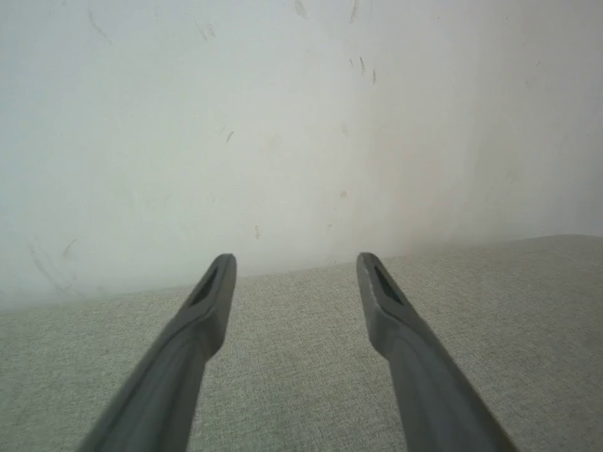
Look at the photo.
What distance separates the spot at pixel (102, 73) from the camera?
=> 12.1 inches
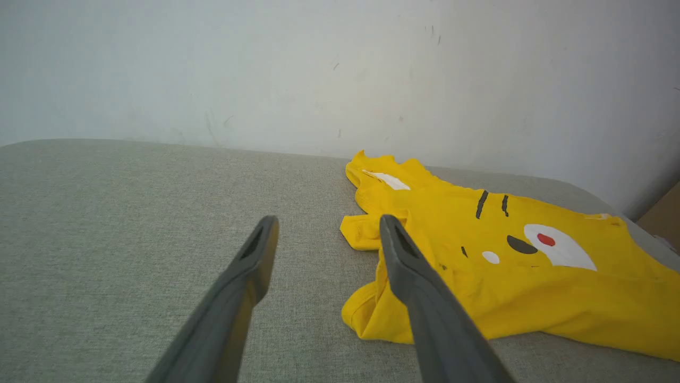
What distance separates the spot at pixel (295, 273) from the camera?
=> 8.9 inches
